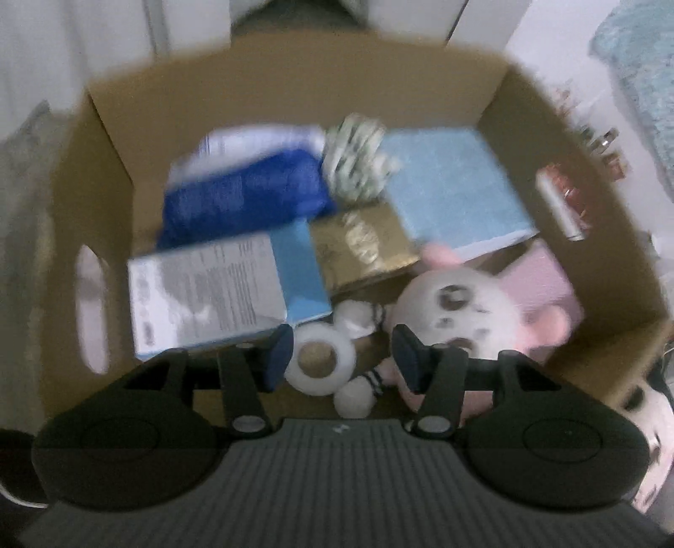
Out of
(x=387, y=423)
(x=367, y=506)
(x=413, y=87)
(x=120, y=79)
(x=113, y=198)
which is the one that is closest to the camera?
(x=367, y=506)

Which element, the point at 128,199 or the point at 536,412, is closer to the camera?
the point at 536,412

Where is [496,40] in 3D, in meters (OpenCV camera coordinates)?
(0.670, -0.946, 0.976)

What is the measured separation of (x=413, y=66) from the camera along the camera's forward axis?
23.9 centimetres

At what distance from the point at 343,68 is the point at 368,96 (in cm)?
4.4

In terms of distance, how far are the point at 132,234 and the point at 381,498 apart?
0.912 feet

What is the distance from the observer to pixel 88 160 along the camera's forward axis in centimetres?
16.3

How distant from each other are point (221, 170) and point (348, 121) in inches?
4.81

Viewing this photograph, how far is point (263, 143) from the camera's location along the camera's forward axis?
0.229m

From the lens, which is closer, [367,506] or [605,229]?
[367,506]

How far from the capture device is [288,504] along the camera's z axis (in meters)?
0.035

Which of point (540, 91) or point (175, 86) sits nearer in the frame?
point (175, 86)

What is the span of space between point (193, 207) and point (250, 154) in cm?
6.0

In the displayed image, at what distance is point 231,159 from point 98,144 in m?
0.114

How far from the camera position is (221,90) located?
0.189 m

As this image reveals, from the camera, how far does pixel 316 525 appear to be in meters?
0.032

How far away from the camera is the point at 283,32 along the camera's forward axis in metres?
0.169

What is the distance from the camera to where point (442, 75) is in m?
0.258

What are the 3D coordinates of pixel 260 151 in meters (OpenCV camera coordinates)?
(-0.063, -0.084, 0.229)

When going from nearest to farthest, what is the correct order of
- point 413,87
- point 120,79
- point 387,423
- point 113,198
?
point 387,423 < point 120,79 < point 113,198 < point 413,87

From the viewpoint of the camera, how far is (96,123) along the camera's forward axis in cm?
16.5

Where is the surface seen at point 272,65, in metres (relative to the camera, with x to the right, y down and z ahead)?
(-0.050, -0.140, 0.190)

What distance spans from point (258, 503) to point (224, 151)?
232 millimetres
